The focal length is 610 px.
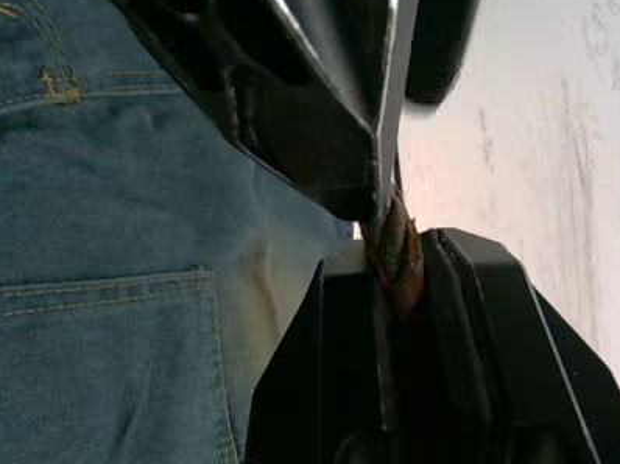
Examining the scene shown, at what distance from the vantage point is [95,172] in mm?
252

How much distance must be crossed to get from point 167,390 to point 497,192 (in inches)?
18.30

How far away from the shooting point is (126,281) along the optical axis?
0.875ft

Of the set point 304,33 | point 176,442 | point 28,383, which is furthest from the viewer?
point 176,442

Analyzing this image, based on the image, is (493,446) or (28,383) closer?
(493,446)

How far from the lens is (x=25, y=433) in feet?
0.71

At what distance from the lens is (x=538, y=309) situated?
0.222 ft

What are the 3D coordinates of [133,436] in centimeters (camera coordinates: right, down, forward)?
(-7.4, 8.7, 26.1)

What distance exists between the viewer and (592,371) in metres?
0.06

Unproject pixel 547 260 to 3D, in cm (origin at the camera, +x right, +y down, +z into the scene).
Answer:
(25.4, 3.0, 63.2)

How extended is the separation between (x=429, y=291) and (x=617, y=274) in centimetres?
61.4

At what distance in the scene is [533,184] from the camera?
630 mm

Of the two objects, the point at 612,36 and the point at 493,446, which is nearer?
the point at 493,446

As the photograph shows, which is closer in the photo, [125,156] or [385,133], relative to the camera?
[385,133]

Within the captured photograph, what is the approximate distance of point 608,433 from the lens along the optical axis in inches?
2.25

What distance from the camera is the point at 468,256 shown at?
0.07 meters

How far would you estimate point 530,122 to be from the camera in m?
0.62

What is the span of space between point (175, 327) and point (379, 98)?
0.25 meters

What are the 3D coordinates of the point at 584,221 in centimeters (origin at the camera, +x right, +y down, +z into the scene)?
(28.7, -1.1, 61.4)

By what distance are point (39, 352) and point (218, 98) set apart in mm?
191

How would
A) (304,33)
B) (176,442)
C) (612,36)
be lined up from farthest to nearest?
(612,36)
(176,442)
(304,33)

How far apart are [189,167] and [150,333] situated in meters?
0.08

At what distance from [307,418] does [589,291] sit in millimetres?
632
